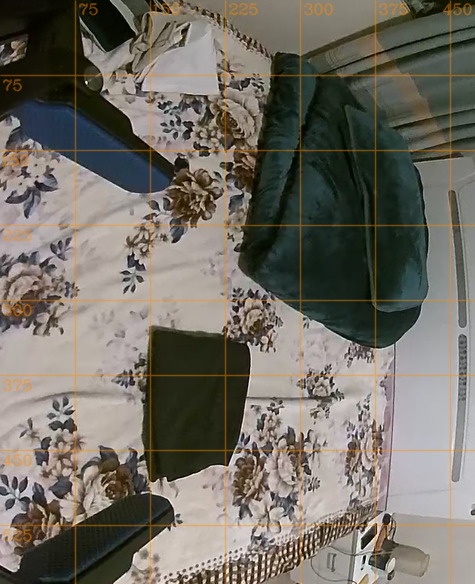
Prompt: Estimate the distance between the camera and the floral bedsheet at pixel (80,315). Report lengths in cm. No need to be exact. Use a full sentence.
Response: The floral bedsheet at pixel (80,315) has a depth from the camera of 61 centimeters.

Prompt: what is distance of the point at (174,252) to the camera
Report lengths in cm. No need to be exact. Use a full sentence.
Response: Along the camera's viewing axis, the point at (174,252) is 77 centimeters out.

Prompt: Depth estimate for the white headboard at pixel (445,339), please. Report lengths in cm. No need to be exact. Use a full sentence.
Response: The distance between the lens and the white headboard at pixel (445,339) is 143 centimeters.

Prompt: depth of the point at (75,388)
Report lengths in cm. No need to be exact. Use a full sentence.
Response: Looking through the camera, the point at (75,388) is about 59 centimeters away.

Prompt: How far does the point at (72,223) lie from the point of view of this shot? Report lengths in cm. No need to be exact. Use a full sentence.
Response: From the viewpoint of this photo, the point at (72,223) is 62 centimeters away.

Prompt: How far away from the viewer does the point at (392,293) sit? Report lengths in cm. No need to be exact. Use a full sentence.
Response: From the lens, the point at (392,293) is about 103 centimeters away.

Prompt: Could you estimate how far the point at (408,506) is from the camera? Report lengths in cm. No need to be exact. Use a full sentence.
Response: The range from the camera to the point at (408,506) is 136 centimeters.

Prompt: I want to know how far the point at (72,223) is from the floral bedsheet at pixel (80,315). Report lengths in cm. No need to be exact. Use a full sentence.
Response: The Euclidean distance from the point at (72,223) to the floral bedsheet at pixel (80,315) measures 17 centimeters.

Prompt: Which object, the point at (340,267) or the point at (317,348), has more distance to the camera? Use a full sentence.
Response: Checking the point at (340,267) against the point at (317,348), the farther from the camera turns out to be the point at (317,348).

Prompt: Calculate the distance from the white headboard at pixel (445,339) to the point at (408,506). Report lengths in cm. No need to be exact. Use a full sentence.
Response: The distance from the white headboard at pixel (445,339) to the point at (408,506) is 80 centimeters.

